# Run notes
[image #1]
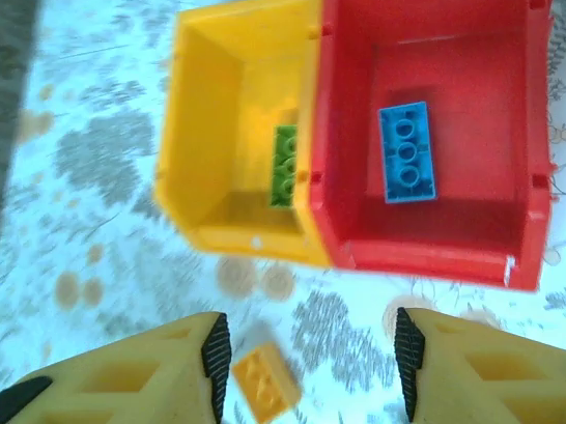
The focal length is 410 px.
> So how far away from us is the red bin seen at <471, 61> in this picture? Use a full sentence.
The camera is separated from the red bin seen at <471, 61> by 27.8 cm.
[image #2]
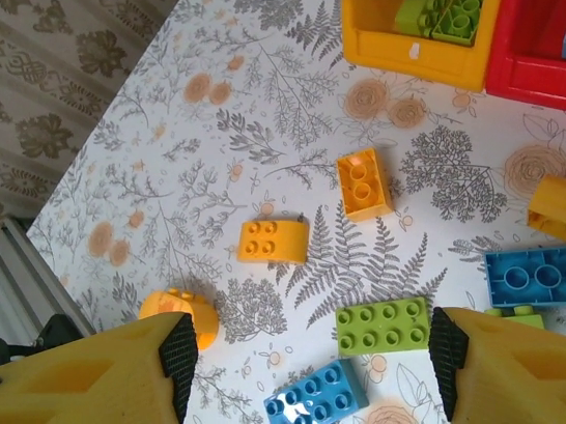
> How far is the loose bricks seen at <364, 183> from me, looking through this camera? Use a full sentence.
As far as I can tell, the loose bricks seen at <364, 183> are 30.0 cm from the camera.
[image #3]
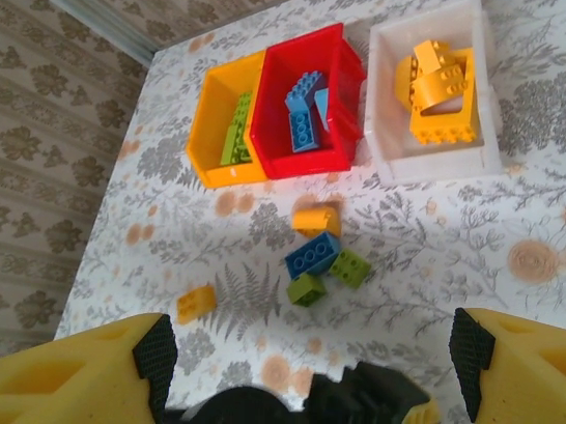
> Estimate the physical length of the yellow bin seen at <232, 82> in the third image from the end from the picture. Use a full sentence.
Lengthwise, the yellow bin seen at <232, 82> in the third image from the end comes in at around 17.8 cm.
